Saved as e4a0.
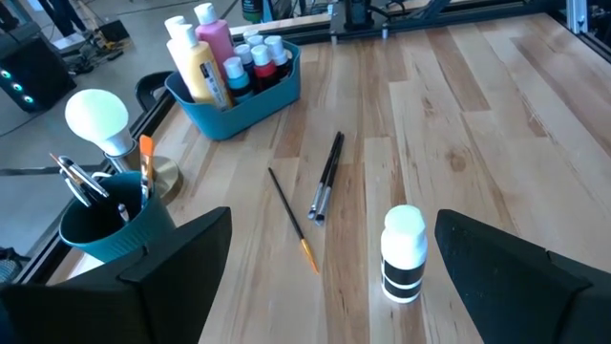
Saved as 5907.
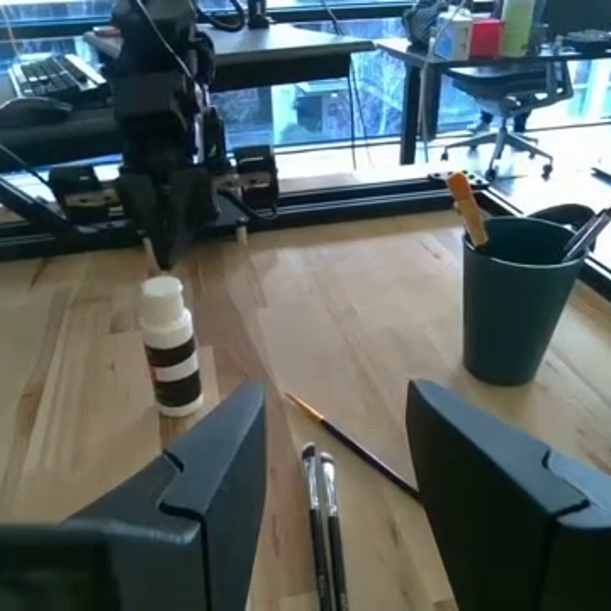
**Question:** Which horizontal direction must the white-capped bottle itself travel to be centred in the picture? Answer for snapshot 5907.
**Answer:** right

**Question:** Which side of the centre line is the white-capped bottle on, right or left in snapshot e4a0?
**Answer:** right

